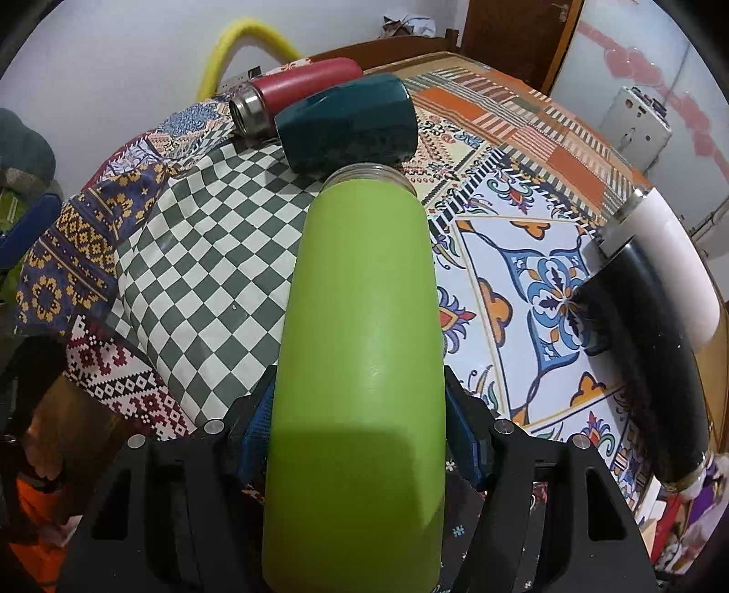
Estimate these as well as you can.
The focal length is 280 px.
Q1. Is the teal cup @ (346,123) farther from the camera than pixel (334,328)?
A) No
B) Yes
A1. B) Yes

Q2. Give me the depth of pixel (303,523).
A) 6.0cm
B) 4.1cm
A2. A) 6.0cm

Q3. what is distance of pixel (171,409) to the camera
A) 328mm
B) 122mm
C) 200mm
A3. C) 200mm

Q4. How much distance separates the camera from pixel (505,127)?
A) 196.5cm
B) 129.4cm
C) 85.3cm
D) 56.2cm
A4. D) 56.2cm

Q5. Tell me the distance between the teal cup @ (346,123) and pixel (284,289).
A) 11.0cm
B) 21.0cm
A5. A) 11.0cm

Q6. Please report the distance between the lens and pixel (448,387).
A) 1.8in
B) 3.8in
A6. B) 3.8in

